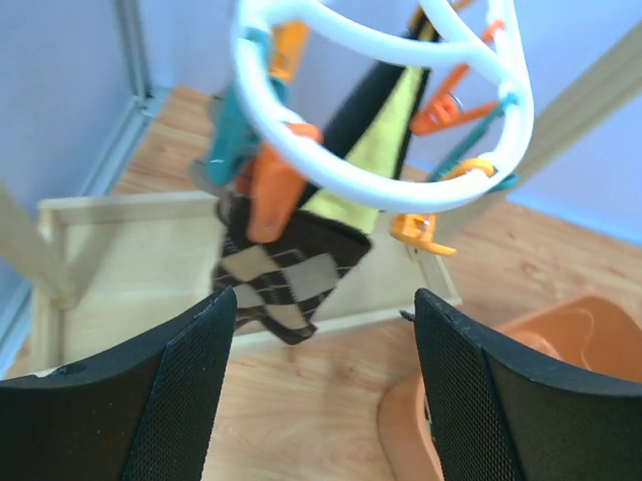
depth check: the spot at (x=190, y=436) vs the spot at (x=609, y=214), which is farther The spot at (x=609, y=214)
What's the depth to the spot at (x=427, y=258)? 0.656 m
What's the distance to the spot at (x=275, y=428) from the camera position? 0.505 m
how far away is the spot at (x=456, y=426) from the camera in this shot 0.098 m
